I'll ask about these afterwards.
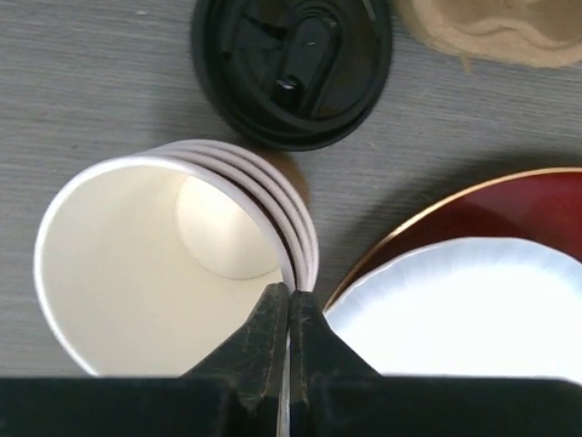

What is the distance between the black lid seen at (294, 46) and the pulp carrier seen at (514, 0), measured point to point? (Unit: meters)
roughly 0.112 m
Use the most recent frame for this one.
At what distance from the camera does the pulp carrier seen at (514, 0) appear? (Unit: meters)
roughly 0.225 m
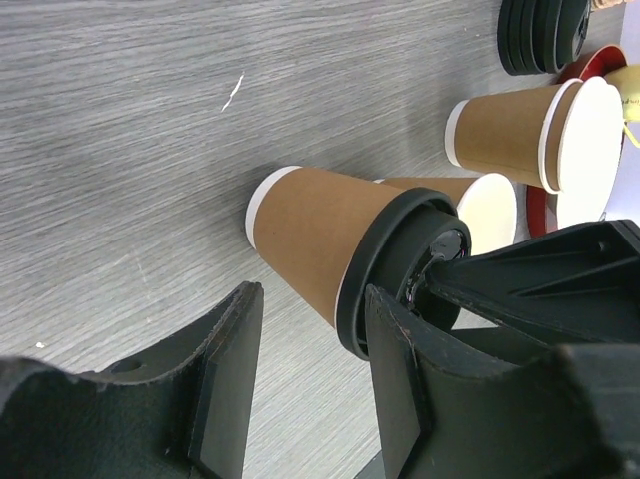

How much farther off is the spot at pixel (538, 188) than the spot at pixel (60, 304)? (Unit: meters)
roughly 0.296 m
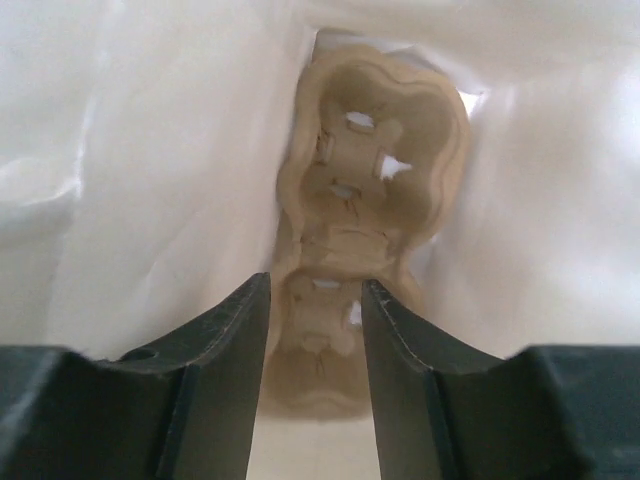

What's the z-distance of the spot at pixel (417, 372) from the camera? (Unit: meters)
roughly 0.066 m
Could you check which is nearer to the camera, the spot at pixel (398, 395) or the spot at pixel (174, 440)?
the spot at pixel (174, 440)
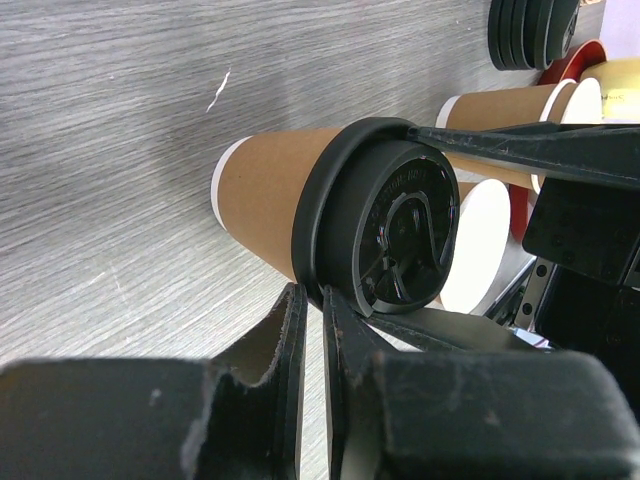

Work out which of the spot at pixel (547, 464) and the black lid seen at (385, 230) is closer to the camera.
the spot at pixel (547, 464)
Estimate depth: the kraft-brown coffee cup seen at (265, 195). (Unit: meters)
roughly 0.159 m
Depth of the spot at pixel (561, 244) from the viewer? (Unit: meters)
roughly 0.170 m
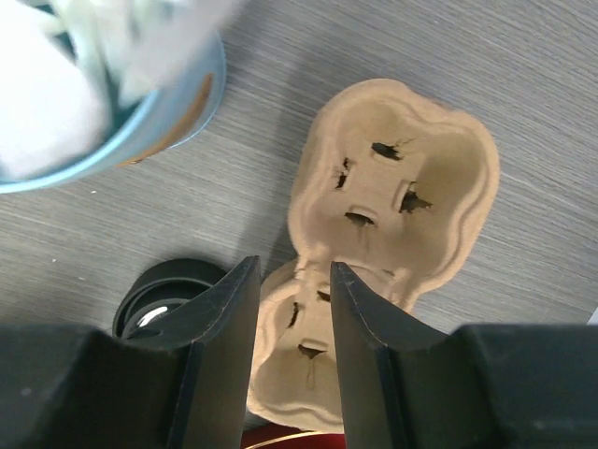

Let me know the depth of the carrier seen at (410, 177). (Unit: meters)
roughly 0.233 m
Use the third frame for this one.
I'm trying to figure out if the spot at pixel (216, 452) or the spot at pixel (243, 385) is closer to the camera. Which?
the spot at pixel (216, 452)
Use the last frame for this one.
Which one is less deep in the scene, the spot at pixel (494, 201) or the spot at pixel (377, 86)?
the spot at pixel (377, 86)
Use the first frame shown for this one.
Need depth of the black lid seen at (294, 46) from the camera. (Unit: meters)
roughly 0.196 m
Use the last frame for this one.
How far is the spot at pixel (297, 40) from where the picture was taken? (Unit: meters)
roughly 0.235 m
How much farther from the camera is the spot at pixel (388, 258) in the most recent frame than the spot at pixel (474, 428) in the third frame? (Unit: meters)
0.162 m
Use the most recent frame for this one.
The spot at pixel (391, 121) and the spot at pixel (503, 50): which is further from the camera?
the spot at pixel (503, 50)
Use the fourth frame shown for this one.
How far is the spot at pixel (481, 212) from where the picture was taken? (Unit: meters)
roughly 0.234 m
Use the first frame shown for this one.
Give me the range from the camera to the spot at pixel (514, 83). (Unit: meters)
roughly 0.271 m
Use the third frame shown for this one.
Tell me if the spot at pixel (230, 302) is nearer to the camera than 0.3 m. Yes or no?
yes
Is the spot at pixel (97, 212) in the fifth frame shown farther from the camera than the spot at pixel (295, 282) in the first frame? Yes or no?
yes
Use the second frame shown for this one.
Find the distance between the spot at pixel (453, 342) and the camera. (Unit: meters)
roughly 0.089 m
